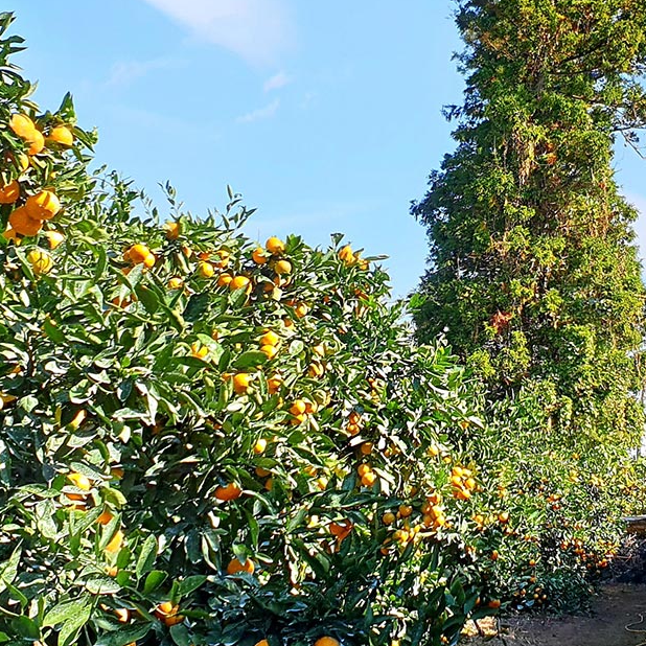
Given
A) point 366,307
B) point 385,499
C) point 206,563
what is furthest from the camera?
point 366,307

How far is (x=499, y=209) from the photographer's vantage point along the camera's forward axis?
1459cm

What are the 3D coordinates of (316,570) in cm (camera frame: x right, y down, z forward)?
(-2, 61, 227)

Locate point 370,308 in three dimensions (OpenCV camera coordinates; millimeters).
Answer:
(194, -60, 3766)

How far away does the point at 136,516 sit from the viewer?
7.25 feet

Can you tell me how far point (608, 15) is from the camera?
51.0 ft

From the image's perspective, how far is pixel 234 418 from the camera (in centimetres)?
230

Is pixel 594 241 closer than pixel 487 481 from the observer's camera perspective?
No

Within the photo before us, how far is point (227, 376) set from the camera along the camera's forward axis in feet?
8.12

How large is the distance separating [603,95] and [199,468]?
1470 centimetres

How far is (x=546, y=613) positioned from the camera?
898 centimetres

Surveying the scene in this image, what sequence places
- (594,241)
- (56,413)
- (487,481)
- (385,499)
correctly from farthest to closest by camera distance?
(594,241) → (487,481) → (385,499) → (56,413)

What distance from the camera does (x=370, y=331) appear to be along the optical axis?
3.66m

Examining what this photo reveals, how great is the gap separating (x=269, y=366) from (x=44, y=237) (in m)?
0.94

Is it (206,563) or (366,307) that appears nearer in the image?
(206,563)

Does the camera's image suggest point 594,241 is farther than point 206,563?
Yes

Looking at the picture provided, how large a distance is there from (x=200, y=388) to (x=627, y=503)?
416 inches

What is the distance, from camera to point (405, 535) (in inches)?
138

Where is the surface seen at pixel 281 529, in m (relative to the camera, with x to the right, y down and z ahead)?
(-0.12, 0.57, 2.53)

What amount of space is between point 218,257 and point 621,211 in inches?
543

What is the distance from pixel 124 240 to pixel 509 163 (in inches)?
502

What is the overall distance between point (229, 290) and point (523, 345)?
1100 cm

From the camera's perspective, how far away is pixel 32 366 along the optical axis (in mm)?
1983
